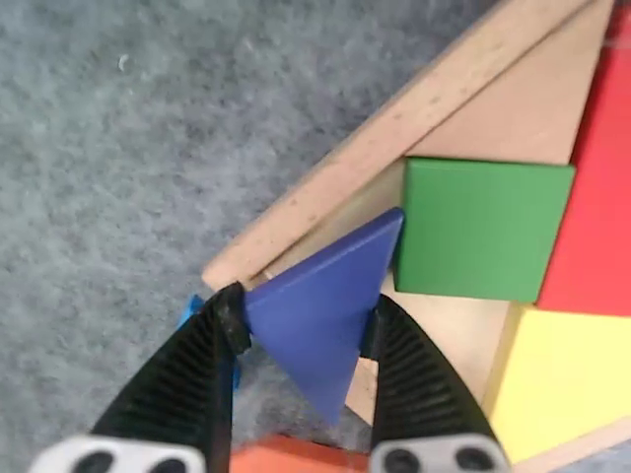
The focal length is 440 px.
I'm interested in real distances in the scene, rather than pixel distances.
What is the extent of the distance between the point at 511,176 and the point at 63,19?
10.9 cm

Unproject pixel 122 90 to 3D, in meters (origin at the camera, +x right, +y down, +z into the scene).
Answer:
(-0.050, -0.036, 0.109)

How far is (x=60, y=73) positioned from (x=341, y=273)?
0.084 metres

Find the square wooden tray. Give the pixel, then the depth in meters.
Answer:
(394, 139), 0.101 meters

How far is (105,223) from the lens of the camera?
126 mm

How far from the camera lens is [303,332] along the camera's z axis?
117mm

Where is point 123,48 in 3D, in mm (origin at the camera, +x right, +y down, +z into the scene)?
(-47, -44, 104)

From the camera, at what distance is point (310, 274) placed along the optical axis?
0.354 ft

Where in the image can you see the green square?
(478, 227)

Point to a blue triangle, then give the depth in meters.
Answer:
(313,316), 0.115 meters

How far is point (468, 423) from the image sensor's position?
0.083 metres

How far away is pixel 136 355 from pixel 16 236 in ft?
0.167

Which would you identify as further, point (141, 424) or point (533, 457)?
point (533, 457)

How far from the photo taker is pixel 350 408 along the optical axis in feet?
0.495

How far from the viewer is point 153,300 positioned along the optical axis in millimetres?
137

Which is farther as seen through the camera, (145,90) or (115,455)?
(145,90)

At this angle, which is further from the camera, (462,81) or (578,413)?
(578,413)

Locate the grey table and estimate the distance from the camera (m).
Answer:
(118, 128), 0.113 m

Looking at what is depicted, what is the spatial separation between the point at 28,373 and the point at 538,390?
167 millimetres

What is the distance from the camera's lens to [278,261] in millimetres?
124

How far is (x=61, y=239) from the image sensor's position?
0.129 meters
